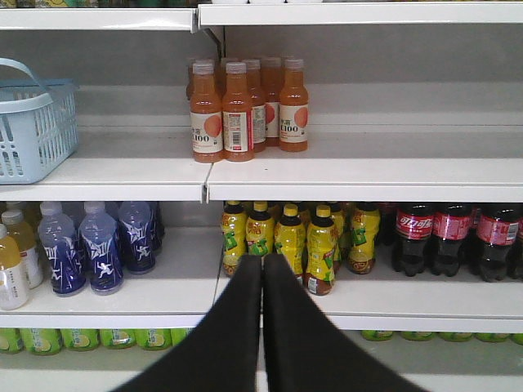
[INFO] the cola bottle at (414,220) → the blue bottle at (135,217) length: 632 millimeters
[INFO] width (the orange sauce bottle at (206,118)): 60 millimeters
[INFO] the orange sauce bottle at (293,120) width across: 58 millimeters
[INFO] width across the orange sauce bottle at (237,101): 57 millimeters
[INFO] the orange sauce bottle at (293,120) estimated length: 196 millimeters
